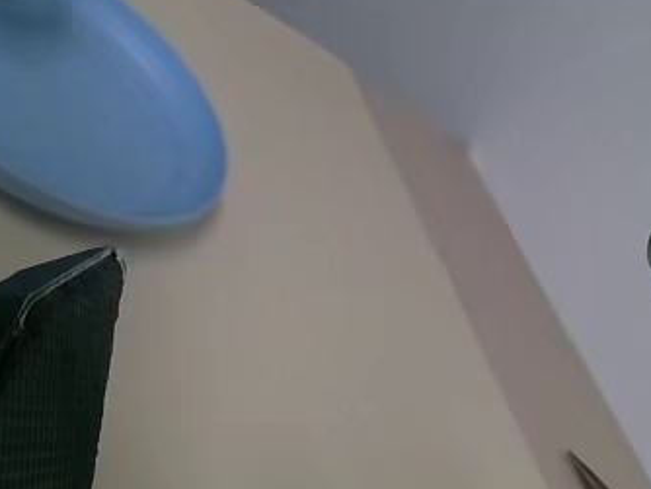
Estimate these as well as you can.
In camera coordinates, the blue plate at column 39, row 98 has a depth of 0.351m.
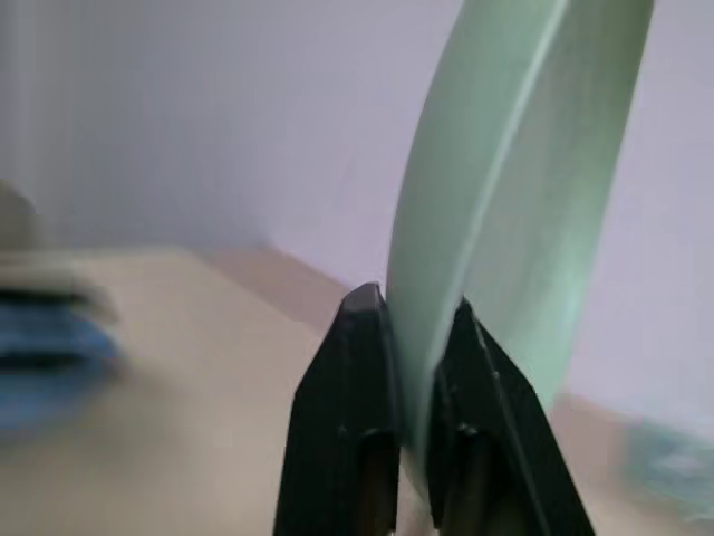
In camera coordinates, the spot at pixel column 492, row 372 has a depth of 0.062m.
